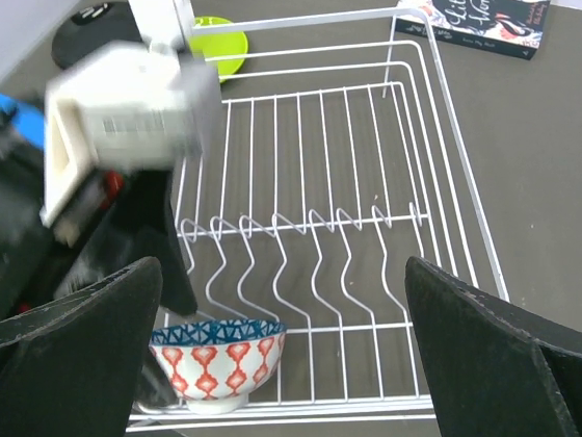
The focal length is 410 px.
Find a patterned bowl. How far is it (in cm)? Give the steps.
Pixel: (215, 362)
Edge pixels: (163, 369), (277, 364)
Span in pixels = √((277 - 163)² + (369 - 364)²) = 114 px
Physical span ≈ 8.4 cm
Depth = focal length · physical span / span in pixels = 410 · 8.4 / 114 = 30.2 cm
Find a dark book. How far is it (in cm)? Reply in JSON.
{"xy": [485, 9], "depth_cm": 56.3}
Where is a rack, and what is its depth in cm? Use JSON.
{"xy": [333, 180], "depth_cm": 47.9}
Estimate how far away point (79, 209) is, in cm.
16.8
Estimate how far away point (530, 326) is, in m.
0.085
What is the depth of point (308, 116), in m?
0.528
